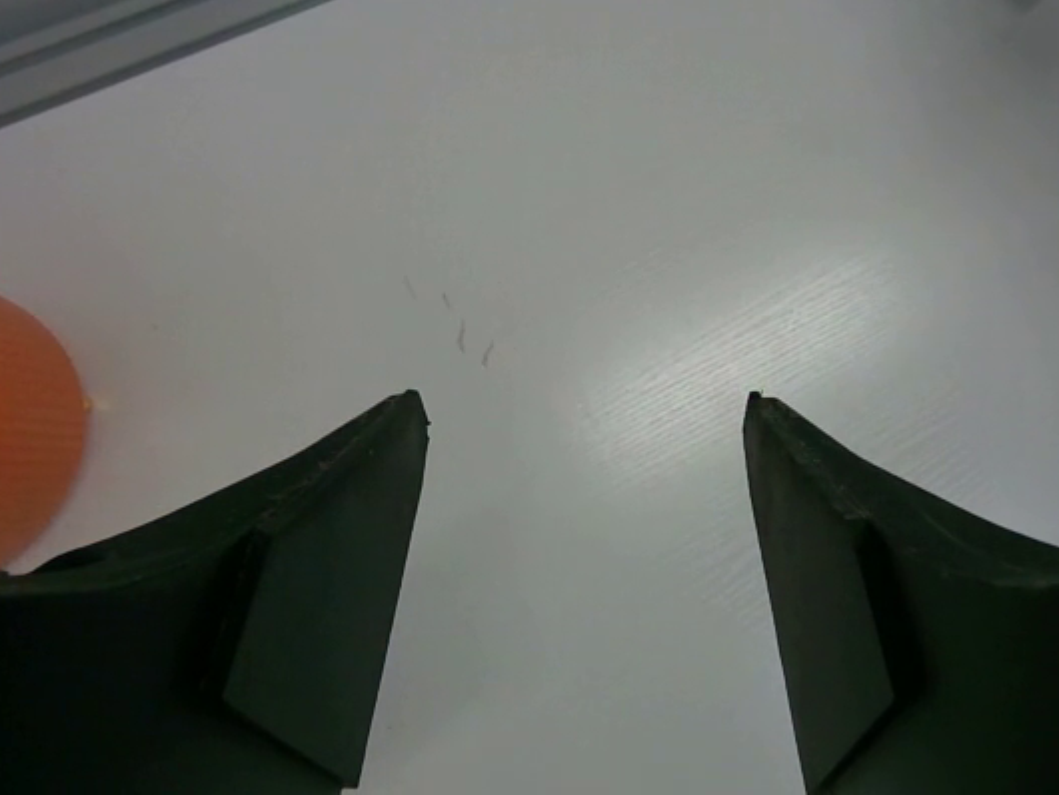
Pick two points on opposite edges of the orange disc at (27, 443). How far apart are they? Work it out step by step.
Actual size ≈ 10.8 cm
Edge pixels: (27, 314), (27, 544)
Apparent size = 544 - 314 = 230 px
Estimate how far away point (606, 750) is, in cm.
39.4
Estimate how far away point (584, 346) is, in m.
0.436
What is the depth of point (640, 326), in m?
0.442
